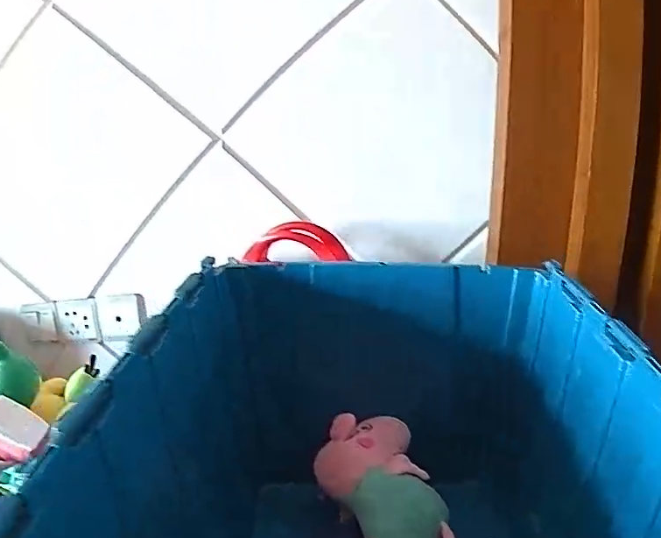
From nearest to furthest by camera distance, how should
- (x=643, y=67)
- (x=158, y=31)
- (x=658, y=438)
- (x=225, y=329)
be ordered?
(x=658, y=438) → (x=225, y=329) → (x=643, y=67) → (x=158, y=31)

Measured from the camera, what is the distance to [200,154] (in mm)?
874

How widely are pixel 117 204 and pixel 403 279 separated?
21.46 inches

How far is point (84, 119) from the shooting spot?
33.33 inches

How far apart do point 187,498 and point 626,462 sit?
358 mm

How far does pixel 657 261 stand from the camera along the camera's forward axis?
77.6cm

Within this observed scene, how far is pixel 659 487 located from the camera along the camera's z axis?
0.948ft

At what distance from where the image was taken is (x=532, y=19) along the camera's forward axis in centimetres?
71.4

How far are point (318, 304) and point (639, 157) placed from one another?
56.8cm

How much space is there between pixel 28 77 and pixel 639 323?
3.770 feet

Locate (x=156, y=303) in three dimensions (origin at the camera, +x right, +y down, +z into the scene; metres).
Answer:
(-0.312, 0.052, 0.936)

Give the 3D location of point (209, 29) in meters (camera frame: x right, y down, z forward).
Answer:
(-0.198, -0.405, 0.817)

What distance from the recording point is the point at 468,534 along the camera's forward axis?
56.9 centimetres

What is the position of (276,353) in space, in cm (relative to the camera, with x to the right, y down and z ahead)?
(-6.5, 10.0, 63.7)

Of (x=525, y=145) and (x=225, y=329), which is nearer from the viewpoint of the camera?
(x=225, y=329)

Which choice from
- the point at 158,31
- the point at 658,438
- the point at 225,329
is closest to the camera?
the point at 658,438

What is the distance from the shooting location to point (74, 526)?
0.244 meters

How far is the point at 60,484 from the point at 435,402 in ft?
1.588

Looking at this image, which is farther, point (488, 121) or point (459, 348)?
point (488, 121)

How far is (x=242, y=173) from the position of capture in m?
0.885

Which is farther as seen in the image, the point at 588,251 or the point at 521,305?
the point at 588,251

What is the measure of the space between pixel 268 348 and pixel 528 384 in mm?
309

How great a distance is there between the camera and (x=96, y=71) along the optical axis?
825mm
